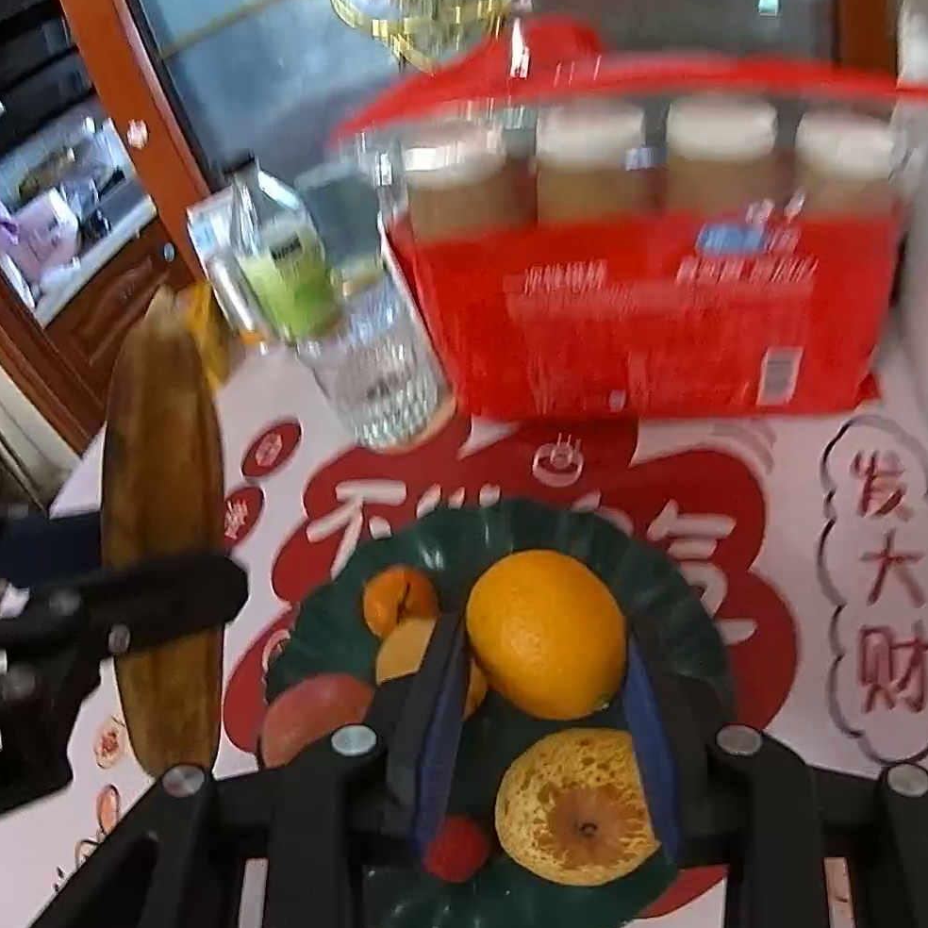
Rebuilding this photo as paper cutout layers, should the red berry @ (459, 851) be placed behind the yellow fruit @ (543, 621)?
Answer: yes
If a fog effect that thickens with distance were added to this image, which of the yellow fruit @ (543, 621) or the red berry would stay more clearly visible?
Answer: the yellow fruit
